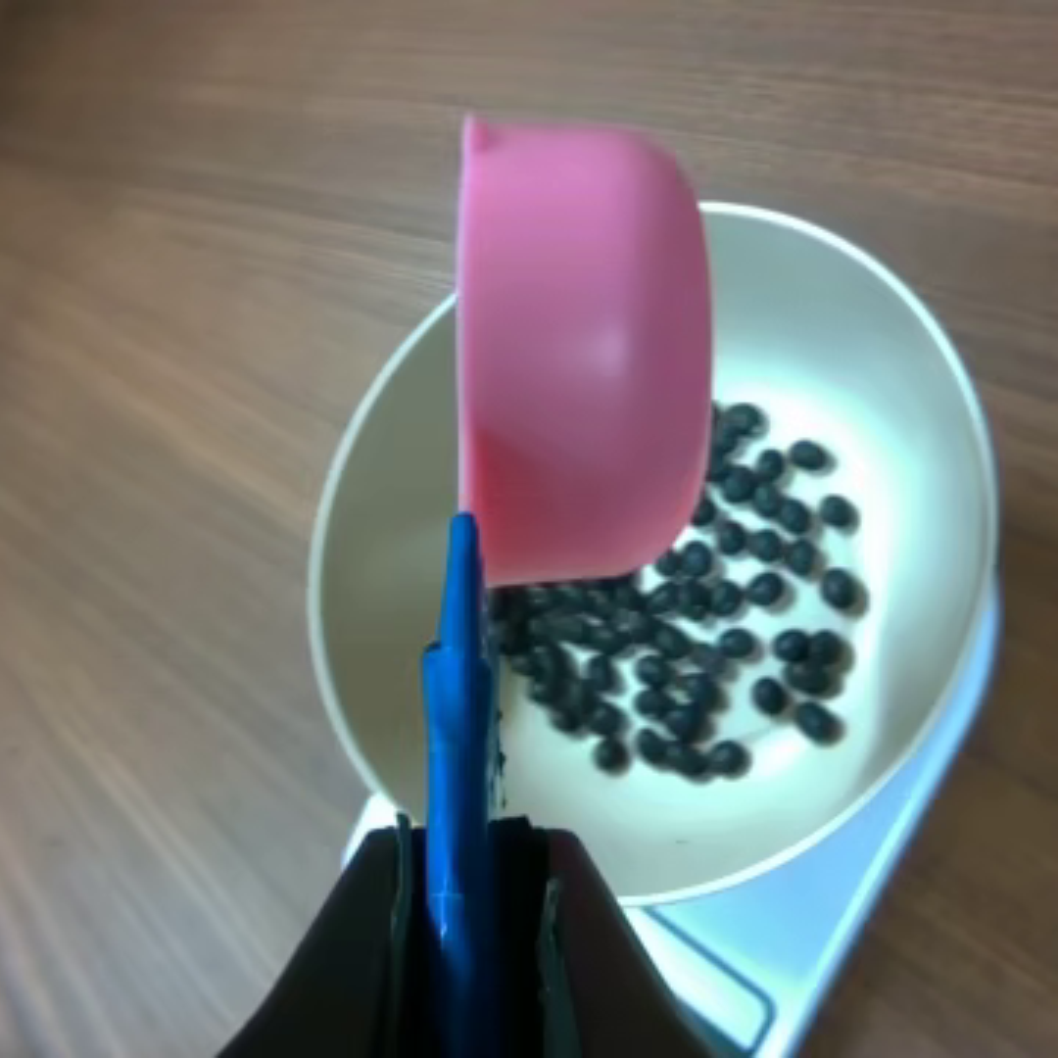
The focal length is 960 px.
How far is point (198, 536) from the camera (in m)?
0.45
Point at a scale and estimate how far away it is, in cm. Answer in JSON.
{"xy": [745, 971], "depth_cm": 25.1}
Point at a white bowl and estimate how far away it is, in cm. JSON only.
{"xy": [836, 354], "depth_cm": 23.8}
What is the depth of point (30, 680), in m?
0.49
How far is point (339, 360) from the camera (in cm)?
43.5
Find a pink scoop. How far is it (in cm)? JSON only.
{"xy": [583, 265], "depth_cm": 12.4}
